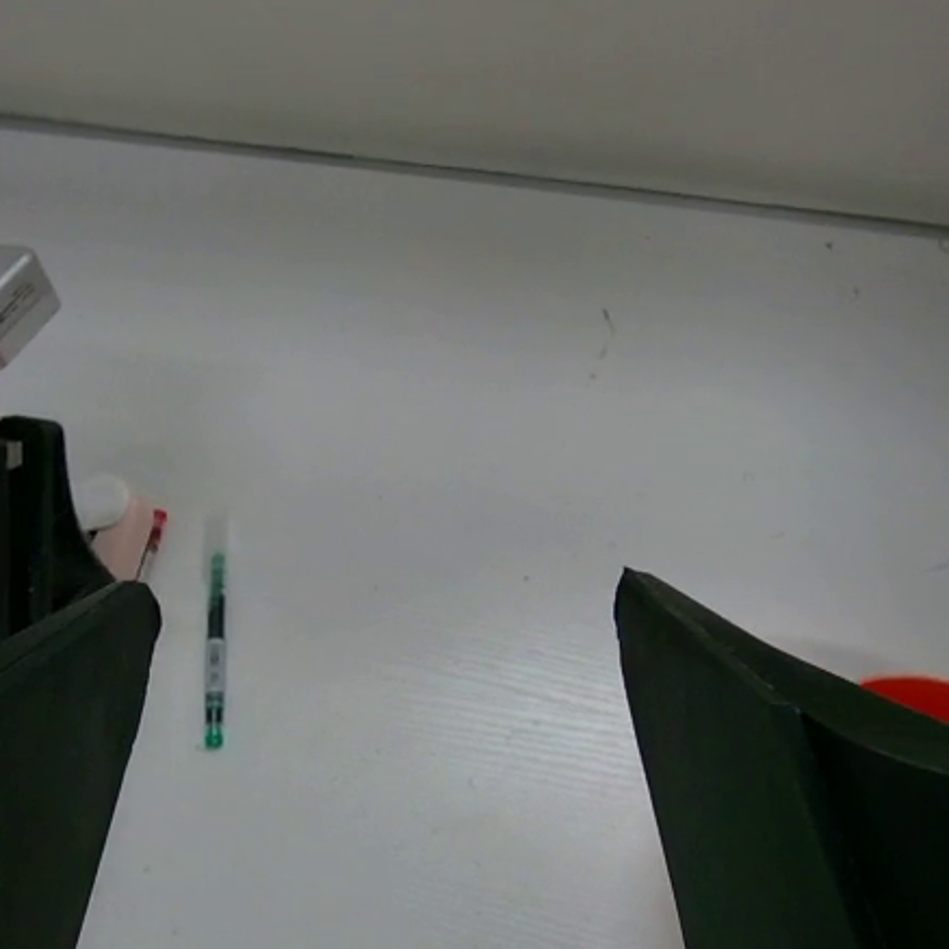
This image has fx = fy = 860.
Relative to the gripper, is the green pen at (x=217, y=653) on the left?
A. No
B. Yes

B

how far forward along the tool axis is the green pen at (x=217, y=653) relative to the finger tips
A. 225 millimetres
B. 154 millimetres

B

